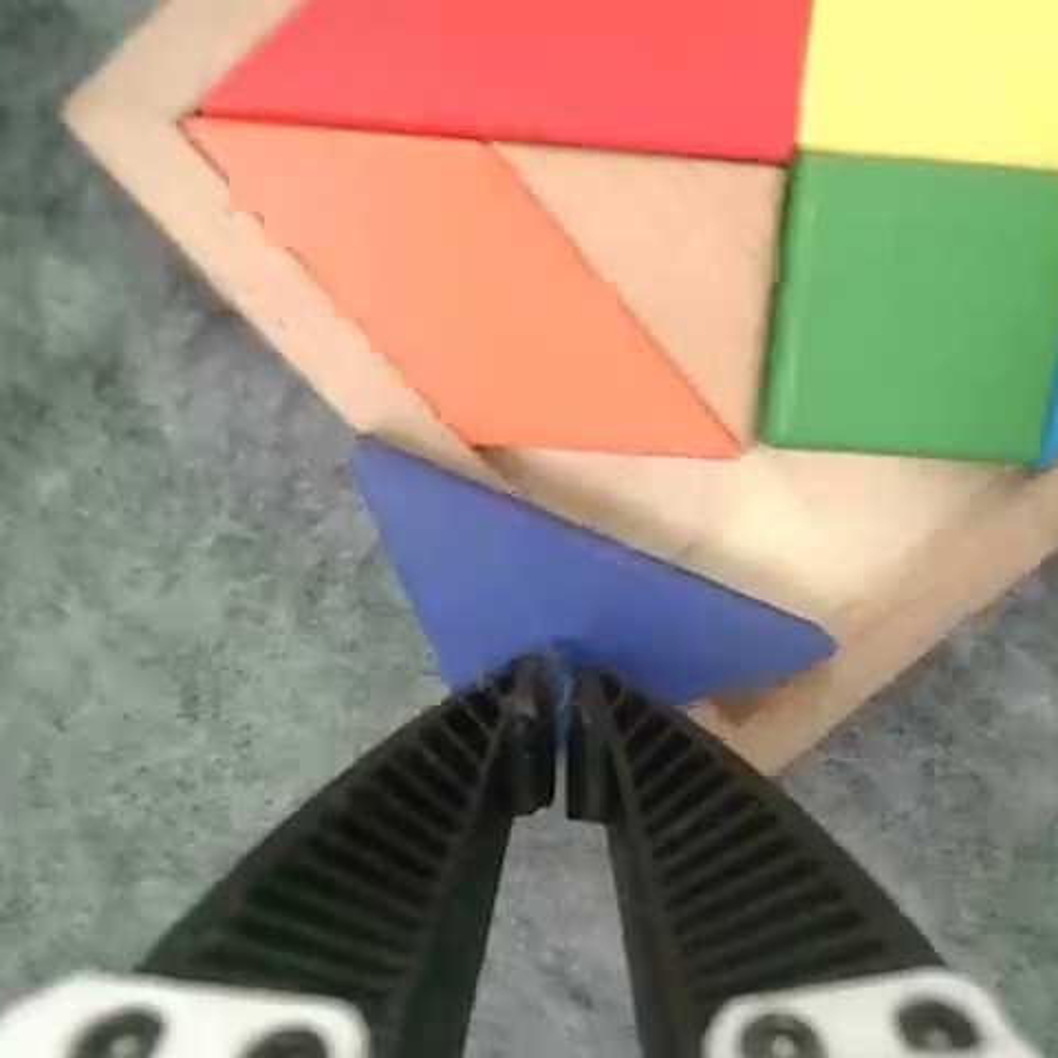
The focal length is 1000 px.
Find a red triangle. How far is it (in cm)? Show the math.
Location: (549, 67)
Opposite edges: (228, 81), (801, 81)
Size in the image = 801 - 228 = 573 px
Physical size ~ 6.4 cm
Depth = focal length * physical size / size in the image = 1000 * 6.4 / 573 = 11.2 cm
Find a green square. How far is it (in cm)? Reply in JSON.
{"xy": [915, 307], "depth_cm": 12.0}
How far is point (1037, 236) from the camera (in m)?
0.120
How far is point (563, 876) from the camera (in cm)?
15.0
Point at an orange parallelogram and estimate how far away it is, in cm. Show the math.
Location: (486, 307)
Opposite edges: (388, 358), (547, 208)
Size in the image = sqrt((547 - 388)**2 + (358 - 208)**2) = 219 px
Physical size ~ 2.6 cm
Depth = focal length * physical size / size in the image = 1000 * 2.6 / 219 = 11.9 cm
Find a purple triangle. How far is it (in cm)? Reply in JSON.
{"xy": [549, 587], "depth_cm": 12.1}
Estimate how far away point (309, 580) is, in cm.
13.6
